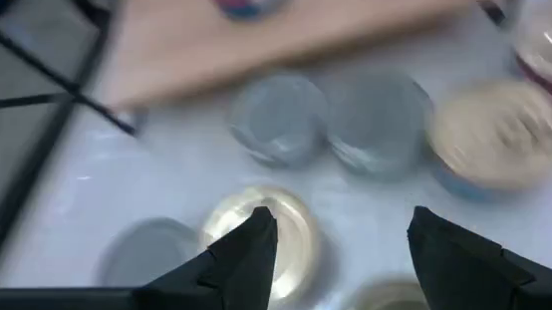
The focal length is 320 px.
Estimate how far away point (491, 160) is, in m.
0.210
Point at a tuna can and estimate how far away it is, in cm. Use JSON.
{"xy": [500, 136], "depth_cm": 21.3}
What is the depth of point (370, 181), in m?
0.272
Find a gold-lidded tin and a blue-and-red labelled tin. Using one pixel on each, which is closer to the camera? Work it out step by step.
Gold-lidded tin: pixel (299, 235), depth ≈ 22.1 cm
Blue-and-red labelled tin: pixel (245, 2), depth ≈ 31.3 cm
Comparison: 22.1 < 31.3
Closer to the camera: gold-lidded tin
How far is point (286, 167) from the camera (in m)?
0.295
